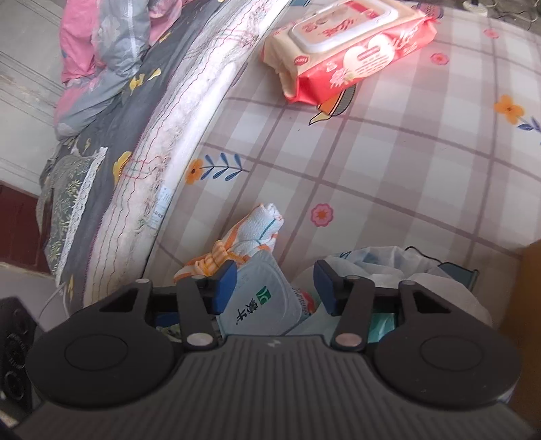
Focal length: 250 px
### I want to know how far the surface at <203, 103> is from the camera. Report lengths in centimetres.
33.0 cm

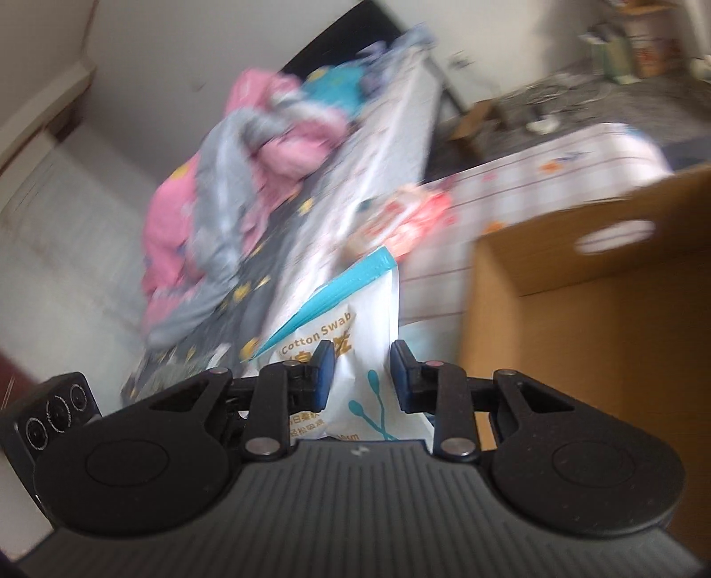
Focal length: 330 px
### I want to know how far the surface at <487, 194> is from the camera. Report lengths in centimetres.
57.5 cm

